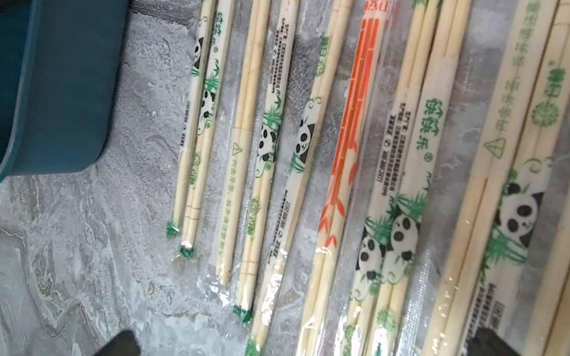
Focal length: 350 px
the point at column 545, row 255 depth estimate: 4 inches
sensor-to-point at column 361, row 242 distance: 6 inches
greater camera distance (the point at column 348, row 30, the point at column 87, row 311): The point at column 87, row 311
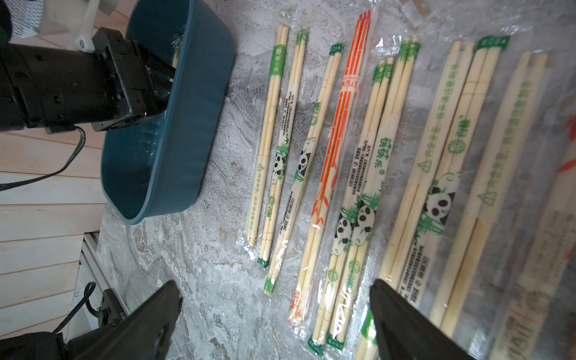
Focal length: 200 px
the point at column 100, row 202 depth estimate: 21 inches
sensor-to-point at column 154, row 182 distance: 8 inches
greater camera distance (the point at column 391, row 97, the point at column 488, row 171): The point at column 391, row 97
